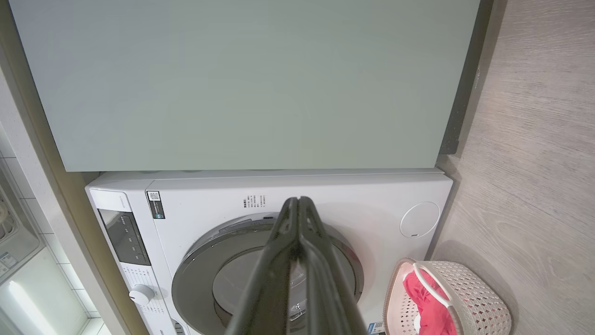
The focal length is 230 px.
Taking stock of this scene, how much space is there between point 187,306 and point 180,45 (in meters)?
0.576

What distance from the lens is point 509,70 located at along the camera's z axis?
448mm

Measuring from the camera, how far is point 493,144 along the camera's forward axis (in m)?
0.493

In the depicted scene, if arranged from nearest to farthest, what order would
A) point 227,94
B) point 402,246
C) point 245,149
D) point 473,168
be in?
point 227,94
point 245,149
point 473,168
point 402,246

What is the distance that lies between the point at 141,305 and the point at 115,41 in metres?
0.649

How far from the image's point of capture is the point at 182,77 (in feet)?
1.312

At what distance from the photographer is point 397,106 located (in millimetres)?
476

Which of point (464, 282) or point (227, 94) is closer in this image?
point (227, 94)

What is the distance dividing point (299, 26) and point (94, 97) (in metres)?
0.385

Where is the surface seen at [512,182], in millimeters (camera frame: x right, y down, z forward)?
(439, -9, 450)

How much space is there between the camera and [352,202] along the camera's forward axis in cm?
54.5

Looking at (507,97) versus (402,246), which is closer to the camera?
(507,97)

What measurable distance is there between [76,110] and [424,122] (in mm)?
690

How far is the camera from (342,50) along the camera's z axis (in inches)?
16.48

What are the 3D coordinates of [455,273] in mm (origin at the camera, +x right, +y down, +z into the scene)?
(363, 200, 515)

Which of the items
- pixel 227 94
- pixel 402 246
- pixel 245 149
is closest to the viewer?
pixel 227 94

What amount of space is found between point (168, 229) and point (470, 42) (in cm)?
75.6

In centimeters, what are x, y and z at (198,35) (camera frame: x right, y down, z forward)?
(-16.8, -25.7, 37.7)

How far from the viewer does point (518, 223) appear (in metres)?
0.439

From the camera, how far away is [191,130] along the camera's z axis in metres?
0.440

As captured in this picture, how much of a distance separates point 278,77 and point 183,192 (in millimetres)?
303

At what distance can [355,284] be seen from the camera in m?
0.609

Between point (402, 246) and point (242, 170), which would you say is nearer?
point (242, 170)
